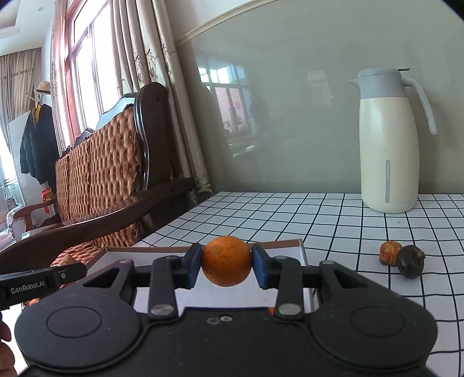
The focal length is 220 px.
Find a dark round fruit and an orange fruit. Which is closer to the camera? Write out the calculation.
Dark round fruit: pixel (405, 265), depth ≈ 17.8 cm
Orange fruit: pixel (226, 258), depth ≈ 12.0 cm
Comparison: 12.0 < 17.8
Answer: orange fruit
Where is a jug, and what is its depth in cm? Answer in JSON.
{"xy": [389, 143], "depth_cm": 28.8}
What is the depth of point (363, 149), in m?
0.34
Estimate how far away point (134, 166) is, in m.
0.61
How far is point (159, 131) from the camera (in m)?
0.63
